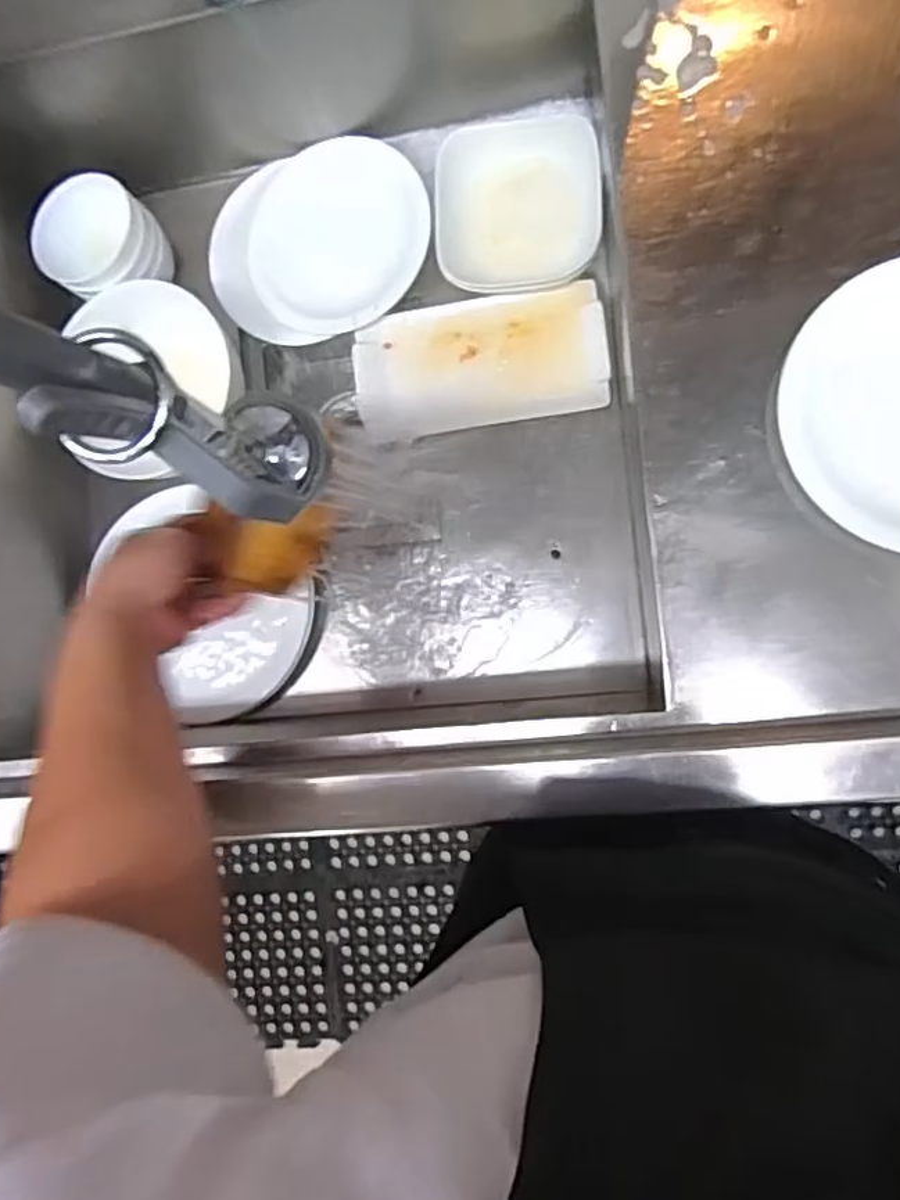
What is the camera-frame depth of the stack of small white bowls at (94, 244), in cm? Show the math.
Opposite edges: (30, 247), (172, 247)
True size parallel to the image plane ≈ 13.7 cm
Size in pixels = 172 - 30 = 142 px
Focal length ≈ 780 px
Distance = focal length · true size / size in pixels = 780 · 13.7 / 142 = 75.3 cm
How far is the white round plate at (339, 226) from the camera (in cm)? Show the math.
Opposite edges: (337, 137), (336, 336)
True size parallel to the image plane ≈ 18.9 cm
Size in pixels = √((337 - 336)² + (336 - 137)²) = 199 px
Distance = focal length · true size / size in pixels = 780 · 18.9 / 199 = 74.1 cm
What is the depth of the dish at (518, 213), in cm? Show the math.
Opposite edges: (518, 115), (518, 292)
True size parallel to the image plane ≈ 16.2 cm
Size in pixels = 292 - 115 = 177 px
Distance = focal length · true size / size in pixels = 780 · 16.2 / 177 = 71.4 cm
